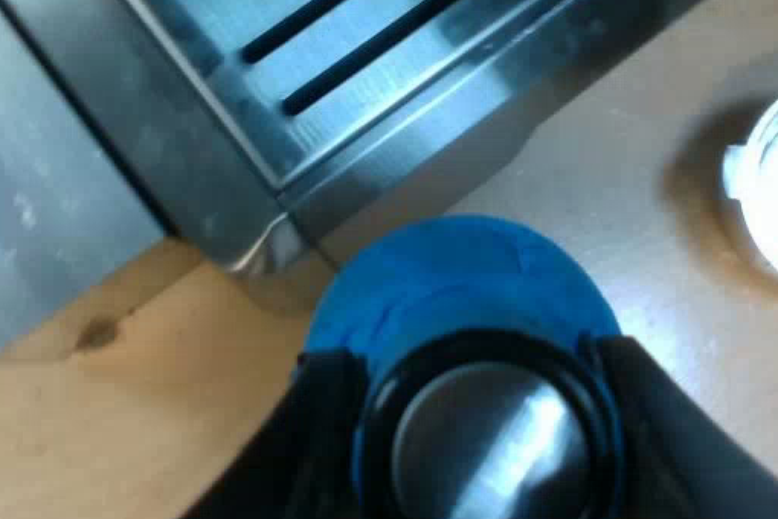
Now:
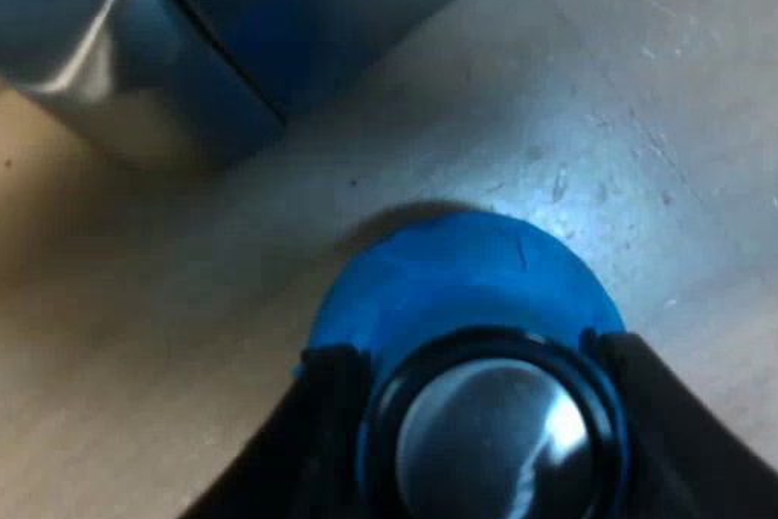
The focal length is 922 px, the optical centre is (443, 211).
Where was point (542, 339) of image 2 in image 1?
moved
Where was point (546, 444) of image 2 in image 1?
moved
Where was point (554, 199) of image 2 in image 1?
hidden
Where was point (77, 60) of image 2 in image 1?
[248, 256]
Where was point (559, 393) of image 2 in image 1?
moved
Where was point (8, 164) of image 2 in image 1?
[191, 311]
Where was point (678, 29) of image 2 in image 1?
[583, 222]
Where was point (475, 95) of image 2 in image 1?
hidden
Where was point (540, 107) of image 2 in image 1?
hidden
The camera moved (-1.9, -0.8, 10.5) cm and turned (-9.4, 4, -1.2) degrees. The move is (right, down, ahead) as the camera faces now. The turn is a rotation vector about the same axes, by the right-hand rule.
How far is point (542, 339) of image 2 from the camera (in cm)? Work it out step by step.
In image 1: it moved, so can't triangulate
Depth ≈ 8.5 cm
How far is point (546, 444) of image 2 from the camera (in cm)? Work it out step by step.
In image 1: it moved, so can't triangulate
Depth ≈ 8.4 cm
